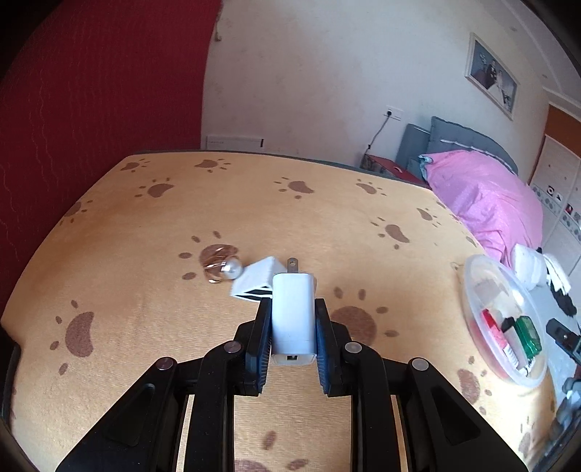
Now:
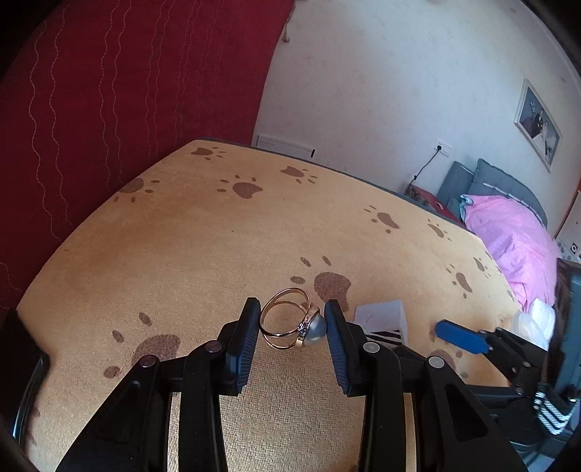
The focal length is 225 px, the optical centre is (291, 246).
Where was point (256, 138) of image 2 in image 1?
[204, 140]
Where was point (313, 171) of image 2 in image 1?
[229, 159]
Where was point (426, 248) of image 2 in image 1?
[346, 206]
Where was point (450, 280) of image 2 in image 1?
[375, 233]
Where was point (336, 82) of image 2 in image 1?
[273, 69]
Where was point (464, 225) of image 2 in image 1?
[426, 184]
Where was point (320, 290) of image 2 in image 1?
[204, 260]
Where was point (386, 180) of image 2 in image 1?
[341, 156]
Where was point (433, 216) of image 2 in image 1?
[368, 176]
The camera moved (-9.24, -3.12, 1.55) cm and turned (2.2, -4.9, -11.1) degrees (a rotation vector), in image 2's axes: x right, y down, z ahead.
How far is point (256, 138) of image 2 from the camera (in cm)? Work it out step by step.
Match in image 1: (204, 140)
Lens distortion: too large to triangulate
Estimated depth ≈ 144.1 cm
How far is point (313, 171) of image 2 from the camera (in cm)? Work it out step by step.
Match in image 1: (229, 159)
Lens distortion: too large to triangulate
Estimated depth ≈ 39.5 cm
